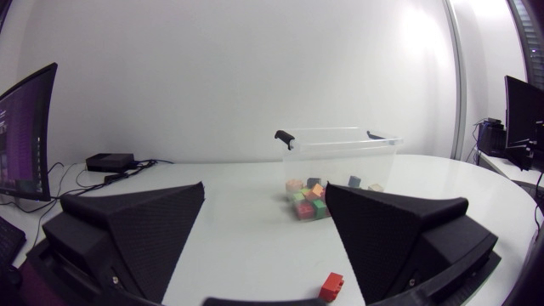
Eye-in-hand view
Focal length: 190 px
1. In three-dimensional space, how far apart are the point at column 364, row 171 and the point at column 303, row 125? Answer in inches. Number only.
17.6
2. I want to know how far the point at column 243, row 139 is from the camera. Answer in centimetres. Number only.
79.5
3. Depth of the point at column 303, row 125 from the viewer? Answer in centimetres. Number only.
80.1
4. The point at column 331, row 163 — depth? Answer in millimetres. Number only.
351
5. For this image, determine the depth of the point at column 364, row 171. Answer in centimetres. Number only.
37.3
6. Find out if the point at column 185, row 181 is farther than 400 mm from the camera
yes
